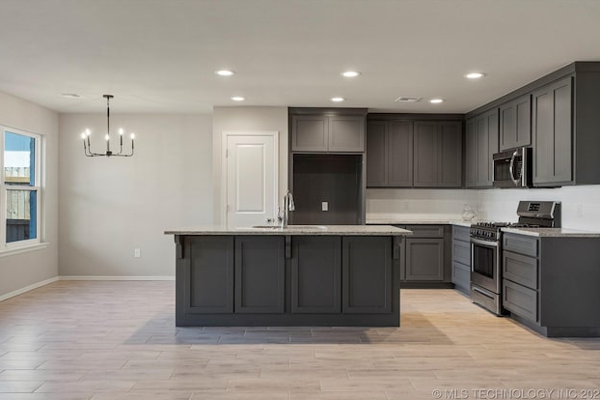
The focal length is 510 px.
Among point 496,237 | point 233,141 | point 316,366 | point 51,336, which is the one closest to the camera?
point 316,366

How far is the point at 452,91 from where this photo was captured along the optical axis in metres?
5.63

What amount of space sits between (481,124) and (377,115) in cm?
139

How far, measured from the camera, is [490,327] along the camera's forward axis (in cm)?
478

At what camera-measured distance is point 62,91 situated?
5.72 meters

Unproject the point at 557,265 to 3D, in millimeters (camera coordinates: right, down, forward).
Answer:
(2221, 563, 4399)

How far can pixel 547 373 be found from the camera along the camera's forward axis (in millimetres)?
3494

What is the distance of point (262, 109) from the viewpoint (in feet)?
21.8

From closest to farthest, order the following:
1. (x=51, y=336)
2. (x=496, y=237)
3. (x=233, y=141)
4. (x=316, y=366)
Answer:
(x=316, y=366)
(x=51, y=336)
(x=496, y=237)
(x=233, y=141)

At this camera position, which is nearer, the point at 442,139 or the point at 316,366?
the point at 316,366

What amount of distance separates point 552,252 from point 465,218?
268cm

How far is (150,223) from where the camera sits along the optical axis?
7.39m

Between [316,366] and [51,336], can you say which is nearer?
[316,366]

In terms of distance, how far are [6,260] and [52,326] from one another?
5.70ft

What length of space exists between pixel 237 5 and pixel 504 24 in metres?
1.77

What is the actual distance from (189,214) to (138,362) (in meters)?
3.87

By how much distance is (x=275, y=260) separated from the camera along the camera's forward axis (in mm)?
4656

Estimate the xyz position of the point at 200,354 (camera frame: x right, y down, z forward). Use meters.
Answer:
(-0.76, 1.18, 3.89)

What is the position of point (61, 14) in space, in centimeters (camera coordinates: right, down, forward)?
(-154, -119, 328)

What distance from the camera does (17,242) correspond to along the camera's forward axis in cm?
637

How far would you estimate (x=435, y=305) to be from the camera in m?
5.73

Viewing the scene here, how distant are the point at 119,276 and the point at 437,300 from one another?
14.7ft
